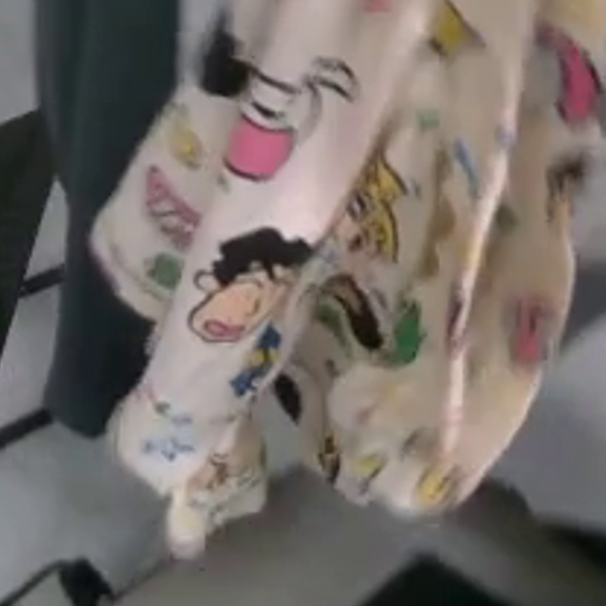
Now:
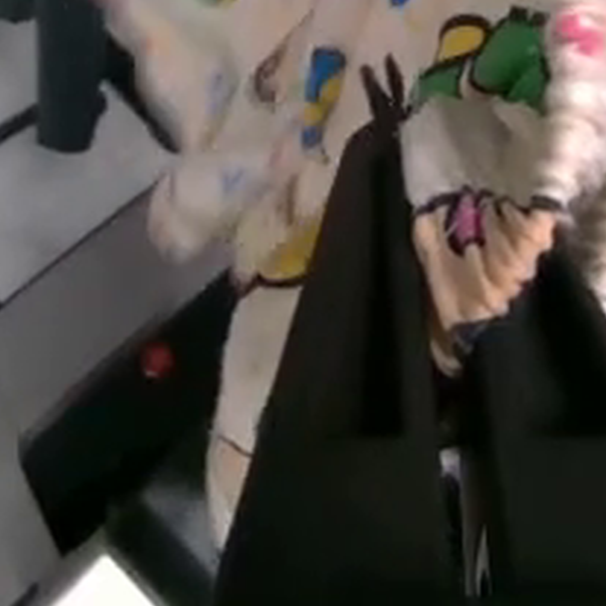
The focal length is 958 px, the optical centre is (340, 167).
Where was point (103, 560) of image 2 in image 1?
out of view
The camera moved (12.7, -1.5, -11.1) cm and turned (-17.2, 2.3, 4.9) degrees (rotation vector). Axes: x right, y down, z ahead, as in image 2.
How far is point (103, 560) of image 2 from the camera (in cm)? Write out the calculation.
In image 1: out of view, so can't triangulate
Estimated depth ≈ 46.6 cm
